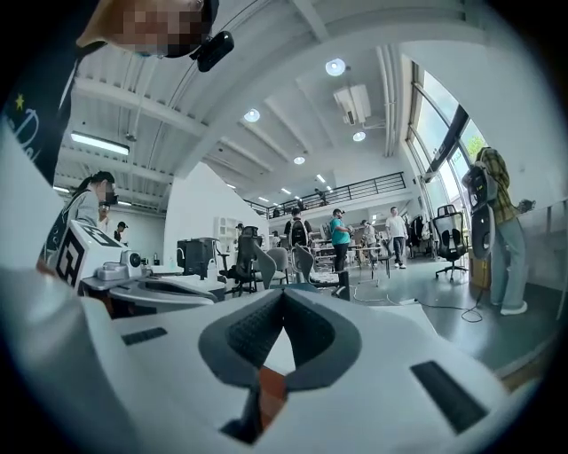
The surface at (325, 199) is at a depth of 21.5 feet.
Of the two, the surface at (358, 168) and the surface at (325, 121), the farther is the surface at (358, 168).
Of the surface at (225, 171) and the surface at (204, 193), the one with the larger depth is the surface at (225, 171).
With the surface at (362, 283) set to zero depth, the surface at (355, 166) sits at 11.3 feet.
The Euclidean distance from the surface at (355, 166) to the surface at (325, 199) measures 7.1 feet.
